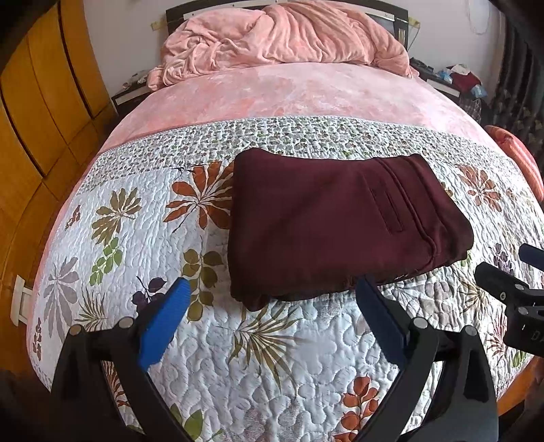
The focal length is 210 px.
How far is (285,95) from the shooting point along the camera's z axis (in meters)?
0.565

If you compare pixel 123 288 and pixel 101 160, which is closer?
pixel 123 288

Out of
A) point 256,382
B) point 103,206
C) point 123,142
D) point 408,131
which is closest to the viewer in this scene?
point 256,382

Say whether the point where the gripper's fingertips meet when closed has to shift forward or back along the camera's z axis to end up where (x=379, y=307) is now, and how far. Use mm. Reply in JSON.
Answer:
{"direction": "back", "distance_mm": 49}

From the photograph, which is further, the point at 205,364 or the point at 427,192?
the point at 427,192

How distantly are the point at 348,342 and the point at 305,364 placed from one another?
2.08 inches

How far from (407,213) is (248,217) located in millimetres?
189

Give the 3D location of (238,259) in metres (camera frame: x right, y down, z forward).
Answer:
(-0.034, 0.033, 0.204)

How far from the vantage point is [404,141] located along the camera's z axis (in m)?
0.401

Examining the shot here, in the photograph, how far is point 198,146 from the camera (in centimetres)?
41.3

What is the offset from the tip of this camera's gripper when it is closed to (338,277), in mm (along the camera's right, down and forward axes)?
(62, 14, 56)

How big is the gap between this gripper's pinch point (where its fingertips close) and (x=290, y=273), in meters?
0.063

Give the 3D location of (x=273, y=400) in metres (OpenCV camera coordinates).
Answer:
(0.001, 0.184, 0.165)

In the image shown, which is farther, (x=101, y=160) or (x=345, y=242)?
(x=101, y=160)

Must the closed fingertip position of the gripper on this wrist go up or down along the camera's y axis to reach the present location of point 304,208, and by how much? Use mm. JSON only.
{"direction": "up", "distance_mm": 53}

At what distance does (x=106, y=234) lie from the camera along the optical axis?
296 millimetres

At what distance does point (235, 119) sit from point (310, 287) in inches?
17.30

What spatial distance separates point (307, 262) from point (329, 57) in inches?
46.80

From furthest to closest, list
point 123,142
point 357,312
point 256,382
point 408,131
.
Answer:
1. point 123,142
2. point 408,131
3. point 357,312
4. point 256,382

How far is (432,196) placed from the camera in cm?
22.0

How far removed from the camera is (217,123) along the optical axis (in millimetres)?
460

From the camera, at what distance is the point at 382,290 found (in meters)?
0.224

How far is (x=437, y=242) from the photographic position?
0.589 feet

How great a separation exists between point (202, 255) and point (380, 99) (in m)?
0.722

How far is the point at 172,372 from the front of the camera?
181 millimetres

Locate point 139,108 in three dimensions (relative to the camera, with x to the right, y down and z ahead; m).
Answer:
(-0.607, -0.529, 0.705)

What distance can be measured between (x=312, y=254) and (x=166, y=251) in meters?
0.205
